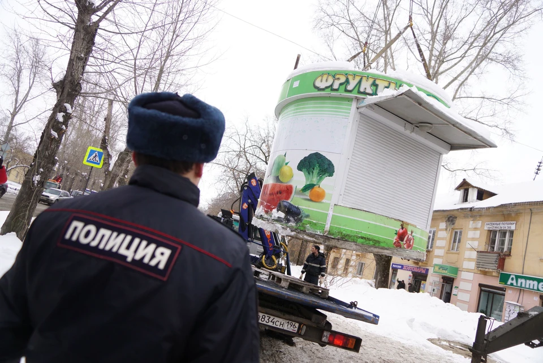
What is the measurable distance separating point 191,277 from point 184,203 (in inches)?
10.8

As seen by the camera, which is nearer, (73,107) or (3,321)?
(3,321)

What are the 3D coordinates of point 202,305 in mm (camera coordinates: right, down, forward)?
(-213, 385, 1201)

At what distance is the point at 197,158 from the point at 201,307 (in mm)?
521

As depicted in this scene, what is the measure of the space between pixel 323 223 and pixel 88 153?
9.23 meters

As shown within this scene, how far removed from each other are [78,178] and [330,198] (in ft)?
214

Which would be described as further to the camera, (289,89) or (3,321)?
(289,89)

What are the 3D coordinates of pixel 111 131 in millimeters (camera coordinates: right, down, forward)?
(-10102, -3136, 24359)

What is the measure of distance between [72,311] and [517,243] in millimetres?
26356

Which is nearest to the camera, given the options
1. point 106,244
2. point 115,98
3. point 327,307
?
point 106,244

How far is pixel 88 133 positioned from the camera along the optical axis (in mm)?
37875

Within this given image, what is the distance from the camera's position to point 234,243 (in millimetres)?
1328

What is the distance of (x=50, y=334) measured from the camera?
3.88 feet

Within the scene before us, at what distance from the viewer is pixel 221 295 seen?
1231 millimetres

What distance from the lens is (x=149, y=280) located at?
3.86 ft

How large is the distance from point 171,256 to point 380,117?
22.1 feet

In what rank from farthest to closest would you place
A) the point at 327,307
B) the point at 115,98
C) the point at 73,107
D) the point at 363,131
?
the point at 115,98 > the point at 73,107 > the point at 363,131 > the point at 327,307

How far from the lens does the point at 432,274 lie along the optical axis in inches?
1120

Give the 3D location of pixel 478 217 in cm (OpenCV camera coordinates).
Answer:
(1395, 244, 2602)

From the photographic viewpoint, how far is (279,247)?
879 centimetres

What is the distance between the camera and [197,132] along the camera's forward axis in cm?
138

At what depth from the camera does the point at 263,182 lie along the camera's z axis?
870 centimetres
